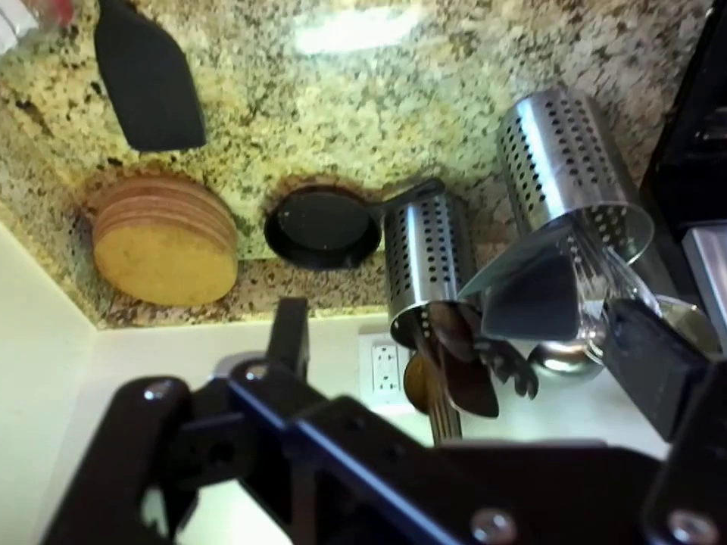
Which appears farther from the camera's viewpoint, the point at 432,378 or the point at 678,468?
the point at 432,378

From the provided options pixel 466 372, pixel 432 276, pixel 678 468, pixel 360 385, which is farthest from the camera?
pixel 360 385

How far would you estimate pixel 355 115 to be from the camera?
635mm

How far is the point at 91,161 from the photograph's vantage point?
2.251 feet

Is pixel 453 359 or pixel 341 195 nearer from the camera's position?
pixel 453 359

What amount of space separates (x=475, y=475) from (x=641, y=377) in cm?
7.7

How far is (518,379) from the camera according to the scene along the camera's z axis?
0.538 m

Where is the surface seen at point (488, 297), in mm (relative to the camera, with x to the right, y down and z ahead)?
(111, 23, 496)

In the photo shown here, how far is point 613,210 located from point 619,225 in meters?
0.016

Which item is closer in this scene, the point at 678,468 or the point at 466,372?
the point at 678,468

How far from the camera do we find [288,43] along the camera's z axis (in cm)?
56.3

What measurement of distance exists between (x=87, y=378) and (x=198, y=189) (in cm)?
31.5

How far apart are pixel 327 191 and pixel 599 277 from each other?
13.36 inches

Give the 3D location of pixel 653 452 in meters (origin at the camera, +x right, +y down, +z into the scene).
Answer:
(0.327, 0.203, 0.631)

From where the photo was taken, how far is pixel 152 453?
9.0cm

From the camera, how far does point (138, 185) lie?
2.231 ft

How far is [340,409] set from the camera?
0.312 feet

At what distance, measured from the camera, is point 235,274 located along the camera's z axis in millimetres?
773

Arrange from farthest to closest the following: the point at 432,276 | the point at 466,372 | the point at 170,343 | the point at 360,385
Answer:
the point at 170,343, the point at 360,385, the point at 432,276, the point at 466,372

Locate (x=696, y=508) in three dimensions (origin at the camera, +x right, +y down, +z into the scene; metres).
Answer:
(0.043, 0.030, 0.072)

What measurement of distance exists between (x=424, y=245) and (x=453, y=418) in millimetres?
205

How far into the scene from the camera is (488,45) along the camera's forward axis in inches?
22.53

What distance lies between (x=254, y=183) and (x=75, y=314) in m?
0.319
